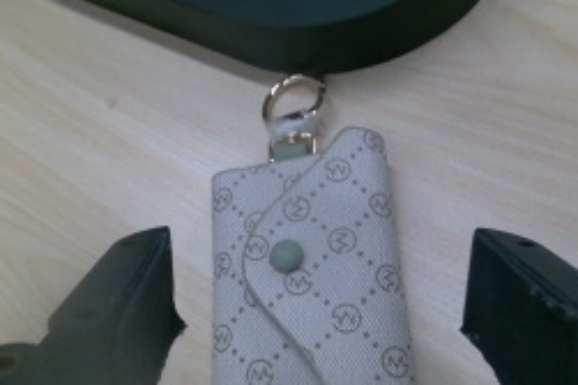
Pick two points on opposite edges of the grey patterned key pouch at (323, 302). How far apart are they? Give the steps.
Physical size ≈ 6.0 cm
Opposite edges: (215, 302), (404, 302)
Size in pixels = 404 − 215 = 189 px
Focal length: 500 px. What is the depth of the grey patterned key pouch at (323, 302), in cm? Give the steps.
Depth = focal length × physical size ÷ size in pixels = 500 × 6.0 ÷ 189 = 15.9 cm
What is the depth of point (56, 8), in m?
0.28
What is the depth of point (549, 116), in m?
0.18
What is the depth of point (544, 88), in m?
0.18
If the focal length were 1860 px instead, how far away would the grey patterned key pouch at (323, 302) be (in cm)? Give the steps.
Depth = focal length × physical size ÷ size in pixels = 1860 × 6.0 ÷ 189 = 59.0 cm
